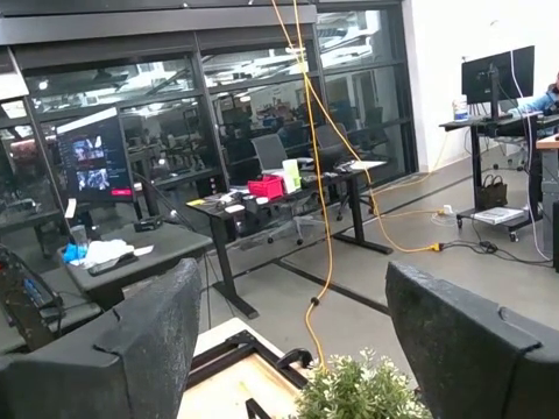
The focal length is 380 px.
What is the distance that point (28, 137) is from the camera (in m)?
3.156

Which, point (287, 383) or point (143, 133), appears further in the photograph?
point (143, 133)

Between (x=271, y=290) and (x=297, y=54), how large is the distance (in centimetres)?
288.7

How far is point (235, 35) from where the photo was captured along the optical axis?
3983 millimetres

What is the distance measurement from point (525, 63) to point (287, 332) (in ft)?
8.975

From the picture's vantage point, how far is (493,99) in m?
3.040

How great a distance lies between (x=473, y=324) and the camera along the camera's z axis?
70 millimetres

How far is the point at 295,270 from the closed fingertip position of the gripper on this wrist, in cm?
334.2

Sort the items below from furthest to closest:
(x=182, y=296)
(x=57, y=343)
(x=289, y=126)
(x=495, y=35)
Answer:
(x=495, y=35)
(x=289, y=126)
(x=182, y=296)
(x=57, y=343)

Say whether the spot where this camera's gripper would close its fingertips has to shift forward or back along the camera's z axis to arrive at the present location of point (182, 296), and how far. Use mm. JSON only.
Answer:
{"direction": "back", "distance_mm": 25}

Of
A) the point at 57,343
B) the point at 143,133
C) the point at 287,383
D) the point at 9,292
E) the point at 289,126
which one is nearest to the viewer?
the point at 57,343

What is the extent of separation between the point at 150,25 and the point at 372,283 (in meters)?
2.978

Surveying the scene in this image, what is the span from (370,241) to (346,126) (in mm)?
2066

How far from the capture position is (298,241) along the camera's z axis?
4008 mm

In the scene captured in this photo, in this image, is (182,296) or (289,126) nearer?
(182,296)

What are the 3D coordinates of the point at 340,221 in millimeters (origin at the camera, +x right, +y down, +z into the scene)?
(679, 136, 4249)

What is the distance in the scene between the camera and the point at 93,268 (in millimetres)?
1217

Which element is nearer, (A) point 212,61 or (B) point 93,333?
(B) point 93,333

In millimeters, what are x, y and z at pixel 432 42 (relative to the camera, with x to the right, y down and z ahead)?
(2143, -2345, 5338)

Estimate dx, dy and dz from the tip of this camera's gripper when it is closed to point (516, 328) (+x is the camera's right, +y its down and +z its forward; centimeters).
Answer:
(3.6, 0.3, -4.2)

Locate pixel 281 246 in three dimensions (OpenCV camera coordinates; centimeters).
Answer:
(1.5, 38.6, 399.0)

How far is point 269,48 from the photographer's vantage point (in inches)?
168.31

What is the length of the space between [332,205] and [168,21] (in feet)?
8.292

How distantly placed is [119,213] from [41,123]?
3.330 ft

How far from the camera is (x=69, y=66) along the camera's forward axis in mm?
3186

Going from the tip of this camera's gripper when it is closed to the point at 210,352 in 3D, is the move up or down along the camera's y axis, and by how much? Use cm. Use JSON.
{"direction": "down", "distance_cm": 32.5}

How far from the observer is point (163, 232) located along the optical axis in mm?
1556
